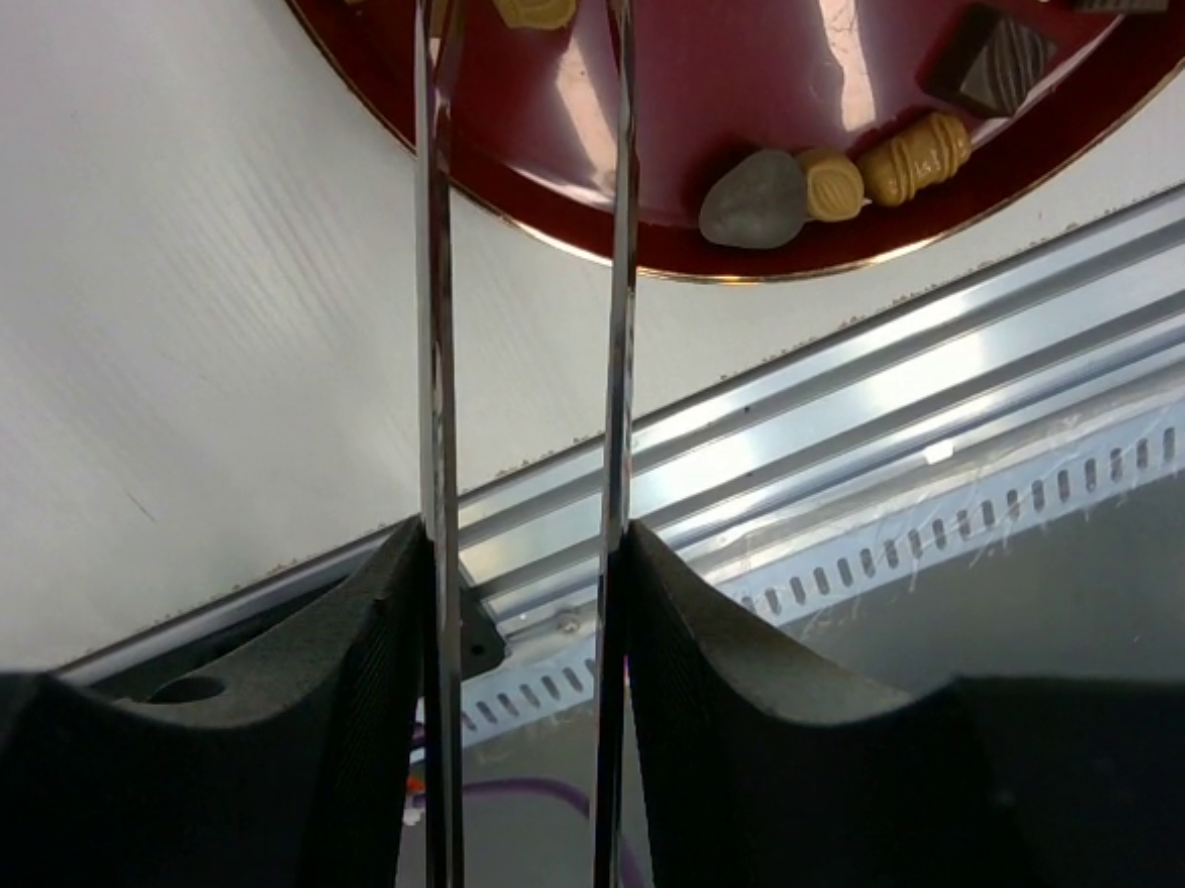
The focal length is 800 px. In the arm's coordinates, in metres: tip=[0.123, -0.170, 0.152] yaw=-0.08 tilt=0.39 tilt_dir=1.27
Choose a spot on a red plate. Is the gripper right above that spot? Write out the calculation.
Red plate: pixel (792, 53)
Spot straight below the gripper: (488, 298)
Offset right in the picture ≈ 0.093 m
Offset up in the picture ≈ 0.079 m
Picture right, in the arm's axes = (cos(yaw), sin(yaw)) = (cos(-0.08), sin(-0.08)) = (0.997, -0.080)
Picture up, in the arm's axes = (-sin(yaw), cos(yaw)) = (0.080, 0.997)
Move = offset right × picture right + offset up × picture up = 0.093 × (0.997, -0.080) + 0.079 × (0.080, 0.997) = (0.099, 0.071) m
Target = tip + move = (0.123, -0.170) + (0.099, 0.071) = (0.222, -0.099) m
Length of the move = √(0.099² + 0.071²) = 0.122 m
Lined up (within 0.02 m)? 0.122 ≥ 0.02, so no
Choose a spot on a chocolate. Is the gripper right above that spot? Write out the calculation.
Chocolate: pixel (994, 59)
Spot straight below the gripper: (488, 298)
Offset right in the picture ≈ 0.148 m
Offset up in the picture ≈ 0.078 m
Picture right, in the arm's axes = (cos(yaw), sin(yaw)) = (cos(-0.08), sin(-0.08)) = (0.997, -0.080)
Picture up, in the arm's axes = (-sin(yaw), cos(yaw)) = (0.080, 0.997)
Move = offset right × picture right + offset up × picture up = 0.148 × (0.997, -0.080) + 0.078 × (0.080, 0.997) = (0.154, 0.066) m
Target = tip + move = (0.123, -0.170) + (0.154, 0.066) = (0.277, -0.104) m
Length of the move = √(0.154² + 0.066²) = 0.168 m
Lined up (within 0.02 m)? 0.168 ≥ 0.02, so no
